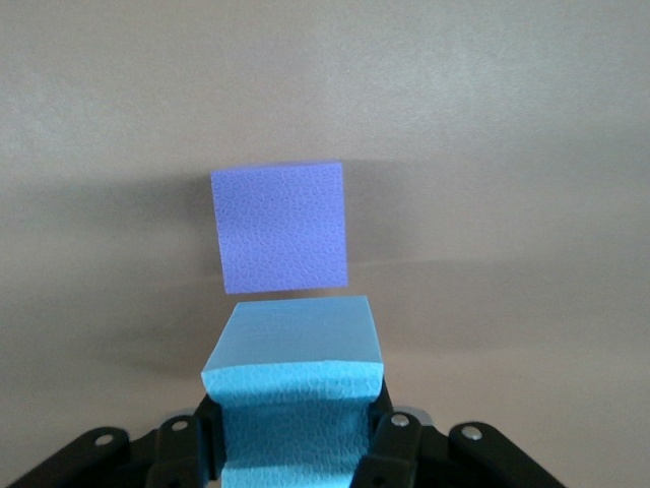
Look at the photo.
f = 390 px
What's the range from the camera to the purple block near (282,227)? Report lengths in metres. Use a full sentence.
Seen from the camera, the purple block near (282,227) lies at a depth of 0.180 m.
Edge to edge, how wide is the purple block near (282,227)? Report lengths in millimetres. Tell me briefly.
For the purple block near (282,227), the width is 58 mm.
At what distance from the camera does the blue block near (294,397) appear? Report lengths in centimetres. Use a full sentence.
Measured from the camera, the blue block near (294,397) is 12.9 cm away.
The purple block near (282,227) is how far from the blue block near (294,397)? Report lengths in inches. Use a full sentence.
The real-world distance between the blue block near (294,397) and the purple block near (282,227) is approximately 3.1 in.
